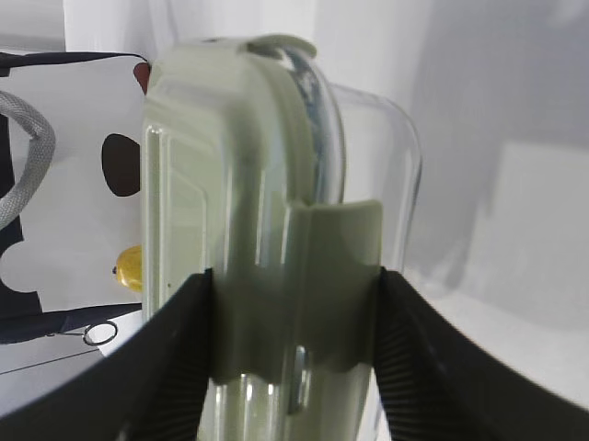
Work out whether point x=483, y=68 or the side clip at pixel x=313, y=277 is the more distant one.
point x=483, y=68

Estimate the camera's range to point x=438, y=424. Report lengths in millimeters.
approximately 69 mm

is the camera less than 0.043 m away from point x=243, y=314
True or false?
false

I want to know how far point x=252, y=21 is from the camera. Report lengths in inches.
approximately 11.3 in

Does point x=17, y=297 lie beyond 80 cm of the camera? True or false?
false

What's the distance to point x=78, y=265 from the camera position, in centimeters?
approximately 38.4 cm

